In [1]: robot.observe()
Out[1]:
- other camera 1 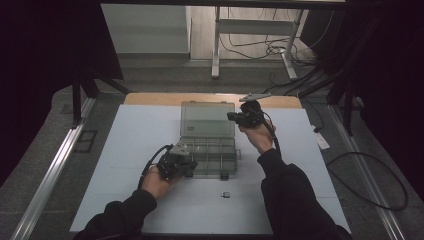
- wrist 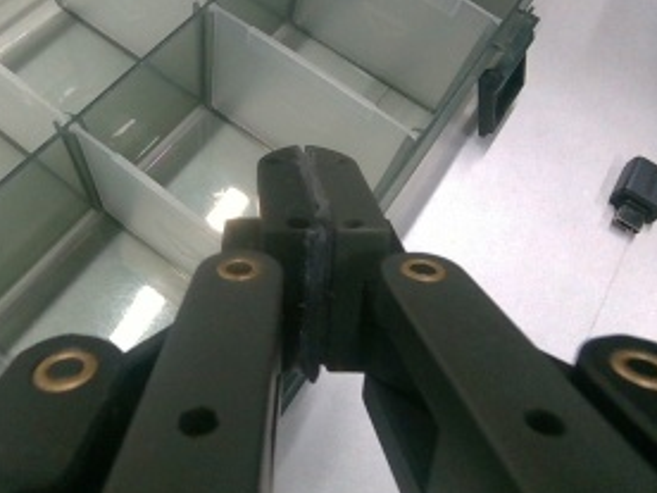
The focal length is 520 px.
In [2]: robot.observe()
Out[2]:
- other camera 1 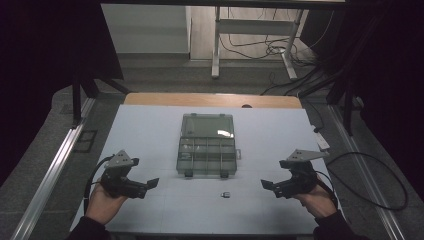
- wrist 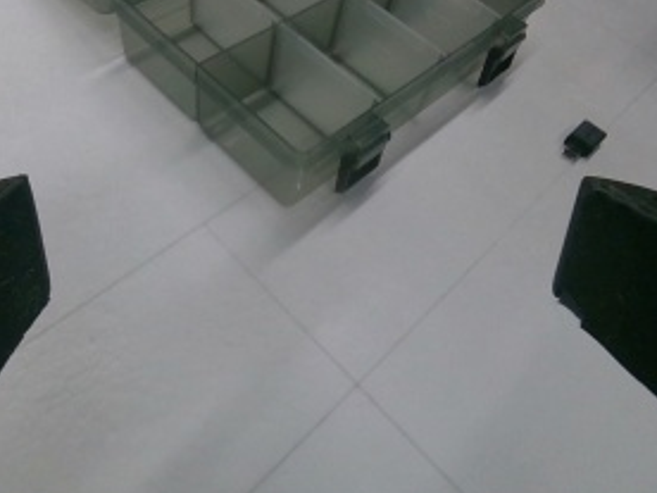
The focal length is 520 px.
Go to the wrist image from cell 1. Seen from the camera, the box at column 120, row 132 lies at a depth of 5 in.
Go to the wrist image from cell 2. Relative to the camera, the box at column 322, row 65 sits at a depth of 9 in.
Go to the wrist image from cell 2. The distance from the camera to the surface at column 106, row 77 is 10 in.
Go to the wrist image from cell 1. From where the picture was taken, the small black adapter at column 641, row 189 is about 7 in away.
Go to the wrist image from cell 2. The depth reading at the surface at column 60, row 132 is 9 in.
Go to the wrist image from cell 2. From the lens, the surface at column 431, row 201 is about 10 in away.
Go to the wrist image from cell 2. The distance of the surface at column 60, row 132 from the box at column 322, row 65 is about 5 in.
